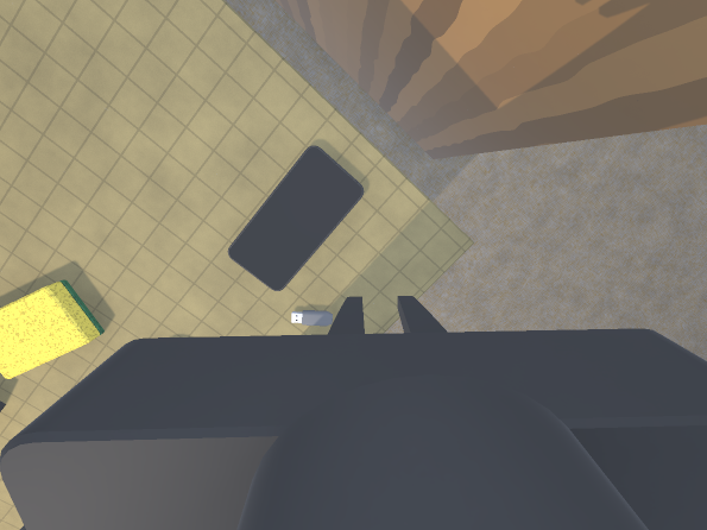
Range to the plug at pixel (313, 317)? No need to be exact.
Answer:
approx. 15 inches
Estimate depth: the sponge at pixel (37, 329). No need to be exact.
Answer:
approx. 14 inches
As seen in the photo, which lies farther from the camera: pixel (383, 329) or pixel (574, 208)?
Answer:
pixel (574, 208)
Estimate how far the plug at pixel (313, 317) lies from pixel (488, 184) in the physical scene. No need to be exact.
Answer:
approx. 33 inches
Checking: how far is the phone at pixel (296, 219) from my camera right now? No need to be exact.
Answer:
approx. 13 inches
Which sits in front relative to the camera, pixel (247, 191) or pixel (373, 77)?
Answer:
pixel (247, 191)
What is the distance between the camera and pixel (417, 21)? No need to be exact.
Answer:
approx. 16 inches
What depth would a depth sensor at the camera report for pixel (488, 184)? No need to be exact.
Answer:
approx. 39 inches
